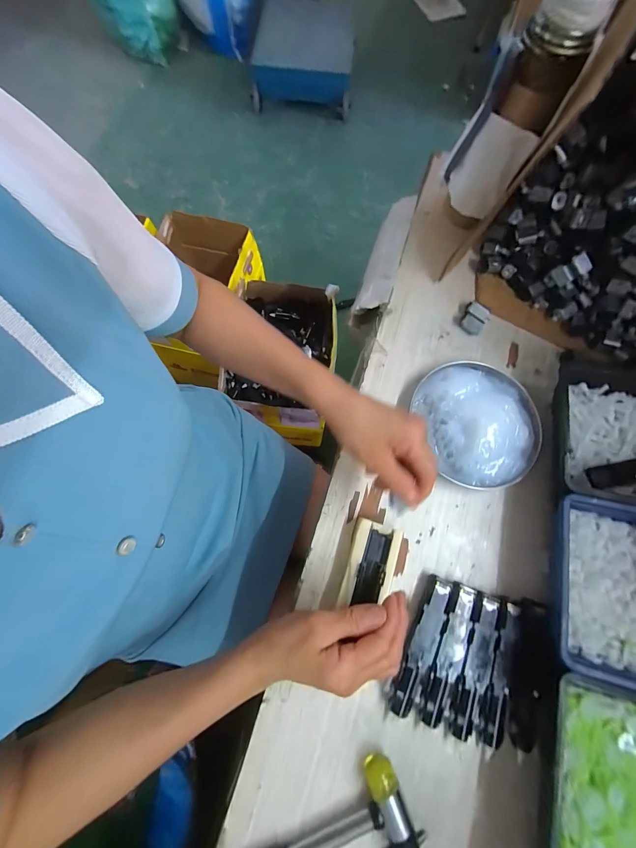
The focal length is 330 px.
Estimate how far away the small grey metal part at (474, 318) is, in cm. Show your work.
Endpoints: (482, 305), (464, 332)
True span ≈ 4.1 cm
Span in the image = √((482 − 464)² + (332 − 305)²) = 32 px
Depth = focal length × true span / span in the image = 330 × 4.1 / 32 = 42.3 cm
